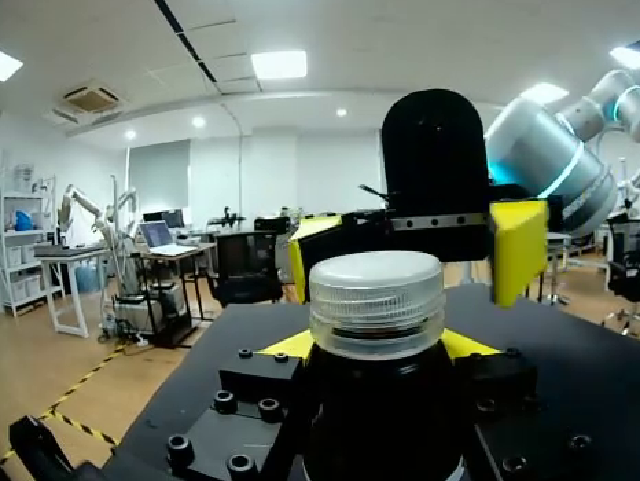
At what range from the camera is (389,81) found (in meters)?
2.830

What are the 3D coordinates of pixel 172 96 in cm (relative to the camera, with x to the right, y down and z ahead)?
(-179.3, -157.7, 277.5)

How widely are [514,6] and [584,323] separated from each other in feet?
7.290

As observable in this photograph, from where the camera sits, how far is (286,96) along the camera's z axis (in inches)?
117.04

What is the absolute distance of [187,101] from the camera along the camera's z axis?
293.8cm

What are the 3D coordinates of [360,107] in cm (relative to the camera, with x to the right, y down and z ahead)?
(47.1, -166.6, 337.4)

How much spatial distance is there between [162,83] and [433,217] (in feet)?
10.669

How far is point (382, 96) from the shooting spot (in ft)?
9.988

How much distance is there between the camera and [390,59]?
2.326 meters

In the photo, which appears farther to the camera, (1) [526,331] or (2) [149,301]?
(2) [149,301]

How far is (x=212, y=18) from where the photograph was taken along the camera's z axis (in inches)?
60.69

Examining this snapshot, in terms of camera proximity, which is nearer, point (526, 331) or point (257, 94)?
point (526, 331)

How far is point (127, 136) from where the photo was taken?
348.6 cm

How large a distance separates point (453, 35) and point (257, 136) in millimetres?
3071

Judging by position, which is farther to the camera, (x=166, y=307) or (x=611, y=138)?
(x=611, y=138)

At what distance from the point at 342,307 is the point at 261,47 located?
103.58 inches

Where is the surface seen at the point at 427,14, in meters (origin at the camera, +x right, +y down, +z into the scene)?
(0.725, -1.671, 1.562)

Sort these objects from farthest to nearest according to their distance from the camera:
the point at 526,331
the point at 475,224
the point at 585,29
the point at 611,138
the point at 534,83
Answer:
the point at 611,138, the point at 534,83, the point at 585,29, the point at 526,331, the point at 475,224

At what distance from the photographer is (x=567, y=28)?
121.4 cm

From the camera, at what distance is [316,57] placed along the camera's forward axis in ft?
7.506

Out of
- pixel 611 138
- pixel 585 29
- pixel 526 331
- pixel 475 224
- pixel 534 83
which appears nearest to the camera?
pixel 475 224

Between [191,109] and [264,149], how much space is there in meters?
1.351

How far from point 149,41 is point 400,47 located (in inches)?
85.86
